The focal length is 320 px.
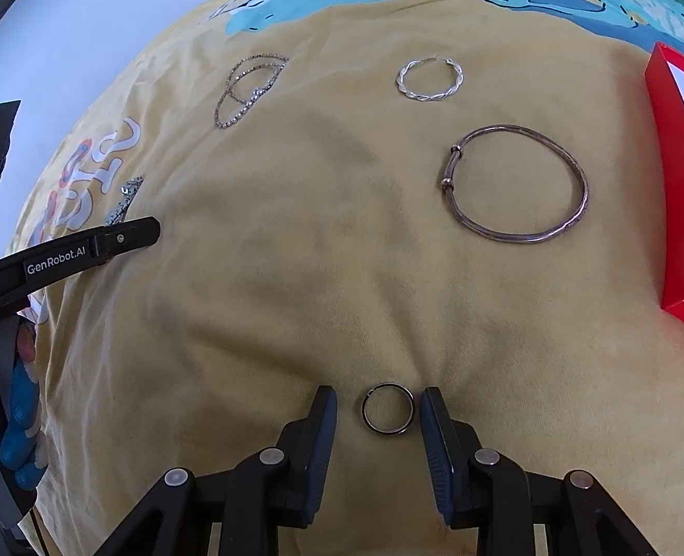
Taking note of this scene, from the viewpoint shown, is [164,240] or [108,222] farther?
[108,222]

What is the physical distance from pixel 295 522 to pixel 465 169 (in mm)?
147

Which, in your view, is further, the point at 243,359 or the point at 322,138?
the point at 322,138

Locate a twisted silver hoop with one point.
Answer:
[429, 81]

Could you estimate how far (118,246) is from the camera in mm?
150

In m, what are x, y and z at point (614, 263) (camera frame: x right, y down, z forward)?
(0.106, -0.010, 0.093)

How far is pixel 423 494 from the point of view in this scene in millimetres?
86

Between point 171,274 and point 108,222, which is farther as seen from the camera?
point 108,222

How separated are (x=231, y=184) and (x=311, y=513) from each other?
16.1cm

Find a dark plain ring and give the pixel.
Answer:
(389,408)

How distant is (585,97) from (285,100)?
0.184 metres

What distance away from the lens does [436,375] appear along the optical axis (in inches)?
4.02

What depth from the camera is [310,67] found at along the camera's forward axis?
19.4 centimetres

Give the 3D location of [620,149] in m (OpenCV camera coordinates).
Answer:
(0.136, -0.072, 0.107)

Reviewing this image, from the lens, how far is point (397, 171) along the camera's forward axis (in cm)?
14.1

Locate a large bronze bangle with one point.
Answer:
(518, 184)

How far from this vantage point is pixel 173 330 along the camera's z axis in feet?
0.462

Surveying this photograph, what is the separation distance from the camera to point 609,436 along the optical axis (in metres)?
0.070

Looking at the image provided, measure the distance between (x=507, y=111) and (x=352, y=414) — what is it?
16.4 centimetres

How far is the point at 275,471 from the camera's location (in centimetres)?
6.8
